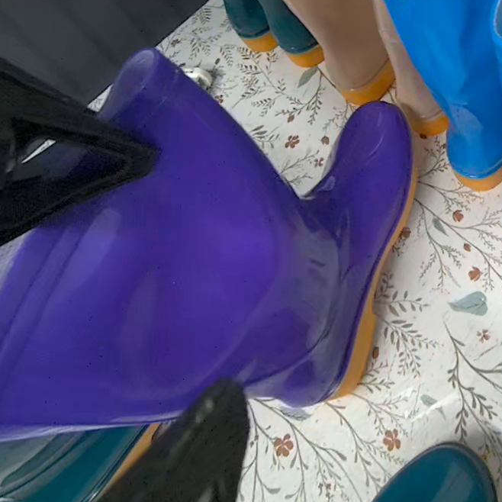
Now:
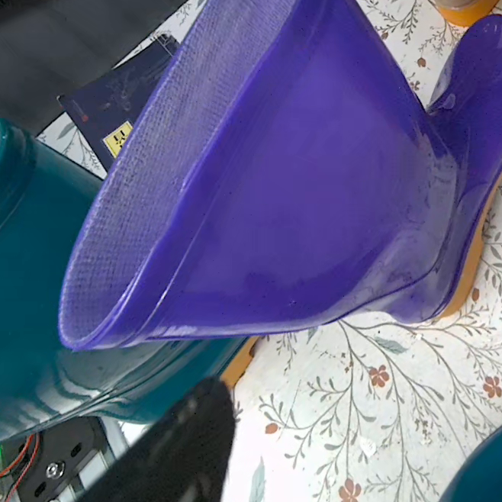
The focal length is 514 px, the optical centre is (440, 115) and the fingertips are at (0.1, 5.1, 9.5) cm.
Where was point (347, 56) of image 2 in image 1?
[200, 157]
